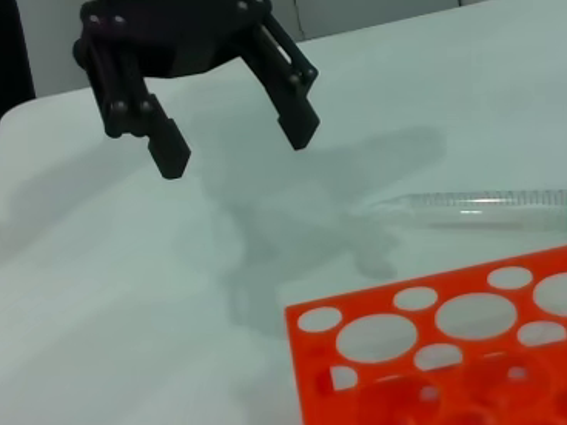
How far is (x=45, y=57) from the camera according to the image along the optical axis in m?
1.86

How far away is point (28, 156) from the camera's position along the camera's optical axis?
67.6 centimetres

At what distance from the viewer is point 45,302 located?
511 mm

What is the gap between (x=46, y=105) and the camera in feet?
2.47

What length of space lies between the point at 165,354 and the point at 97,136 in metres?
0.28

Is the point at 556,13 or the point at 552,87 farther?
the point at 556,13

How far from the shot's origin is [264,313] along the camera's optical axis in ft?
1.53

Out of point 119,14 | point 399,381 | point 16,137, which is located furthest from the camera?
point 16,137

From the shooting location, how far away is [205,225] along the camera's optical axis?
1.811 feet

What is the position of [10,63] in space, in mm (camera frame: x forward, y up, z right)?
(1313, 199, -366)

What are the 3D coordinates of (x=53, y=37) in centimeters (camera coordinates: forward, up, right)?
(186.1, 33.4, -43.8)

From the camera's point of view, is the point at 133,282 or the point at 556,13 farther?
the point at 556,13

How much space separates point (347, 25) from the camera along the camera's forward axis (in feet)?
6.41

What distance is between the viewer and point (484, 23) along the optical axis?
0.75 meters

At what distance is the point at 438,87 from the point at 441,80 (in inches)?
0.46

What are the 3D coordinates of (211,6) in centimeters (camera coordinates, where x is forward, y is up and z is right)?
(40.6, 8.7, -3.0)

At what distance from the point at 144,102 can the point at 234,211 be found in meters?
0.17

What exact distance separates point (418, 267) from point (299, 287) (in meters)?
0.06

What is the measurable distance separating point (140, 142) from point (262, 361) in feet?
0.90

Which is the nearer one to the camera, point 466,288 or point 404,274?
point 466,288

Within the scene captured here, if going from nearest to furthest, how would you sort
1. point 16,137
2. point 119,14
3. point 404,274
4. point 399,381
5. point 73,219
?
point 399,381 → point 119,14 → point 404,274 → point 73,219 → point 16,137

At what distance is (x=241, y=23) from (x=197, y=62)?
0.03 metres

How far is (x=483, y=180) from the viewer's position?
0.54 metres
